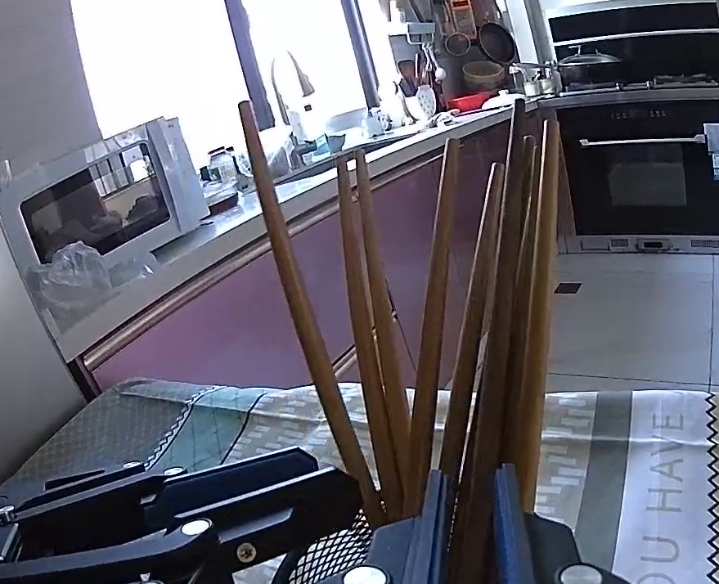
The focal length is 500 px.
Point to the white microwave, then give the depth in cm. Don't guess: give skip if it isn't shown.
x=112, y=197, 88.1 cm
